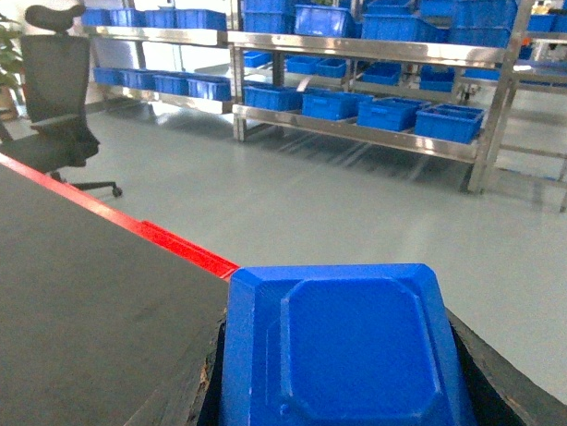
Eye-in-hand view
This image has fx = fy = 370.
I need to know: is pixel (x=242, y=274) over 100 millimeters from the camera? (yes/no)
No
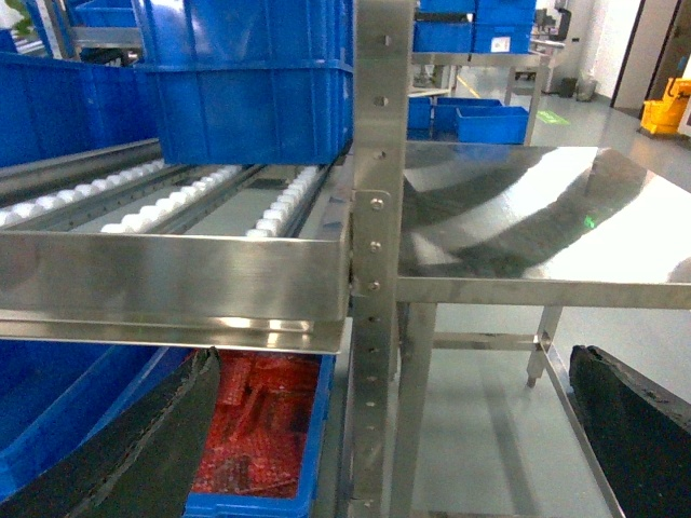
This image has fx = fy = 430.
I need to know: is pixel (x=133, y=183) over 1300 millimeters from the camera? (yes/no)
No
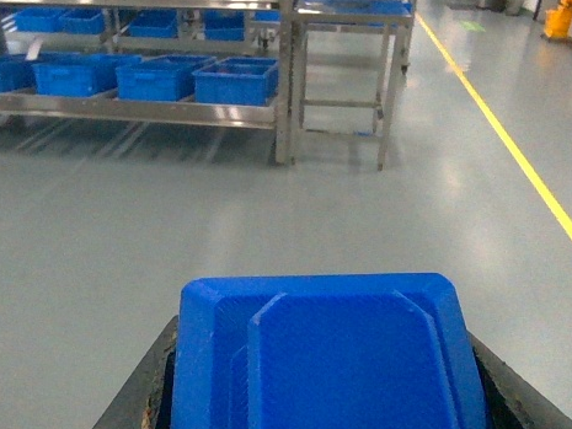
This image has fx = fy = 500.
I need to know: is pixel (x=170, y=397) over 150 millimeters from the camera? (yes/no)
No
